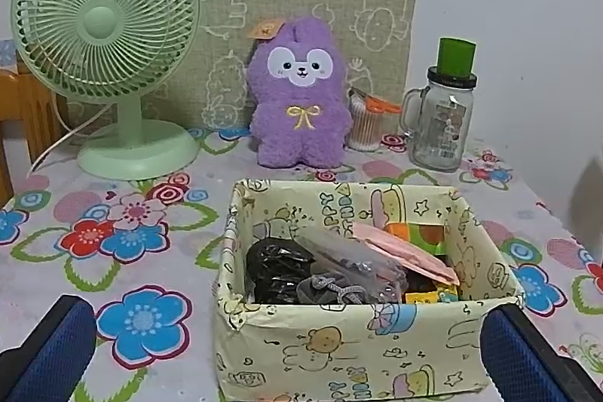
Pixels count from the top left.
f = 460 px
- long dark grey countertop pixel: Not in view
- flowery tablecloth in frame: True
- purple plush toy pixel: (298, 97)
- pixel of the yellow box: (357, 282)
